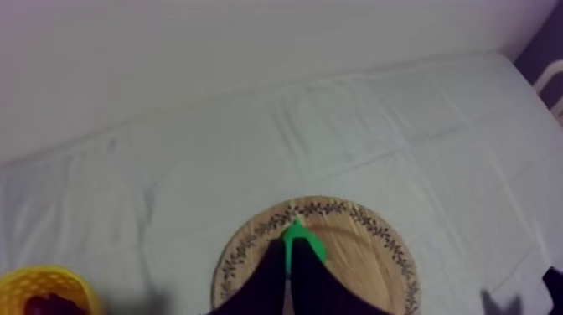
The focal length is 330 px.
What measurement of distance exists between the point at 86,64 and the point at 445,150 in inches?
27.83

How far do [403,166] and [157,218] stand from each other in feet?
1.51

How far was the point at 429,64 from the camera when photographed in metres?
0.79

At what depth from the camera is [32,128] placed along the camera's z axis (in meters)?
0.46

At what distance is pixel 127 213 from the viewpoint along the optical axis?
48.7cm

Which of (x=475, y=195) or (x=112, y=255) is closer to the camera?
(x=112, y=255)

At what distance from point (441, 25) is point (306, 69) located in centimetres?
39.4

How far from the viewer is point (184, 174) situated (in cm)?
54.5

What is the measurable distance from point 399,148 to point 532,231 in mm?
389

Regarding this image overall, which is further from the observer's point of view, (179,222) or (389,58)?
(389,58)

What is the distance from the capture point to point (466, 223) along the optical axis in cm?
55.4

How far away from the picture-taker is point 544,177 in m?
0.65

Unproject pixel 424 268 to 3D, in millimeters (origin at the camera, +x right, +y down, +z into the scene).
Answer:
(247, 186, 500)

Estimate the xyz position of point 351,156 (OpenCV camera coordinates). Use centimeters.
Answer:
(13.4, -0.9, 61.0)

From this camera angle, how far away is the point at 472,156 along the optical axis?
641 millimetres

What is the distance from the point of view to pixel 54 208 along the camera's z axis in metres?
0.46

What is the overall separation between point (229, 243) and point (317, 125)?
29.6cm

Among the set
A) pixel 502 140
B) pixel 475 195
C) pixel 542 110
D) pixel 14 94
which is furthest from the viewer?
pixel 542 110

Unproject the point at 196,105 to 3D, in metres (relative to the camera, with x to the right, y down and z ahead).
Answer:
(-0.165, -0.107, 0.614)

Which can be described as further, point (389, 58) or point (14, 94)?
point (389, 58)

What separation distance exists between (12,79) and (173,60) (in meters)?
0.28

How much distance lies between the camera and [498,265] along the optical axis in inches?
20.25

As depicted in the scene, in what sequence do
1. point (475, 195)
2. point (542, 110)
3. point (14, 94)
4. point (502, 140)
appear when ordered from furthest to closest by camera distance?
point (542, 110) > point (502, 140) > point (475, 195) > point (14, 94)
